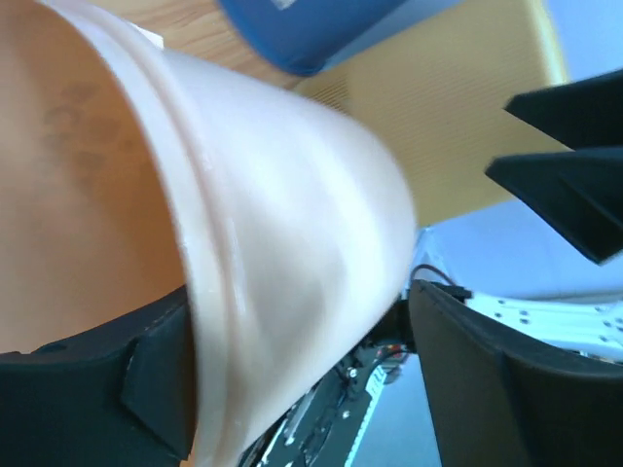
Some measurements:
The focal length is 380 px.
Camera distance of the surface at x=458, y=140, in cm? Just the number.
38.5
Camera distance of the surface at x=273, y=17, in cm? Just the number.
45.8
Camera distance of the surface at x=351, y=424, in cm? Just the number.
49.2
Camera distance of the surface at x=531, y=214, in cm? Just the number.
66.5
Camera distance of the surface at x=483, y=274, in cm? Just the number.
78.3
Camera distance of the surface at x=139, y=401, in cm? Just the number.
8.1
Checking: how far is the surface at x=186, y=365 from my camera right now, in cm? Just the number.
10.8
